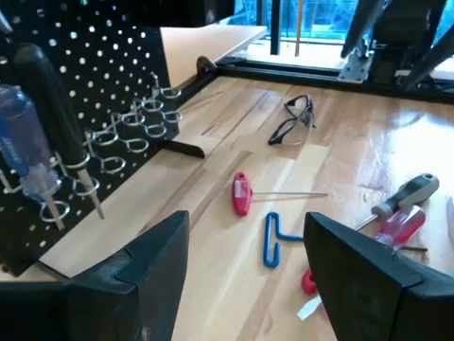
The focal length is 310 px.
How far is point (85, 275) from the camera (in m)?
0.064
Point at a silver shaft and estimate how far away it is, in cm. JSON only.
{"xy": [83, 174], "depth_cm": 30.2}
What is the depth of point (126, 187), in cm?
44.5
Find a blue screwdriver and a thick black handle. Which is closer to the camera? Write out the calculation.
Blue screwdriver: at (8, 110), depth ~ 17.1 cm
Thick black handle: at (39, 80), depth ~ 22.5 cm
Compare the depths: 17.1 < 22.5
Closer: blue screwdriver
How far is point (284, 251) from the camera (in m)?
0.336
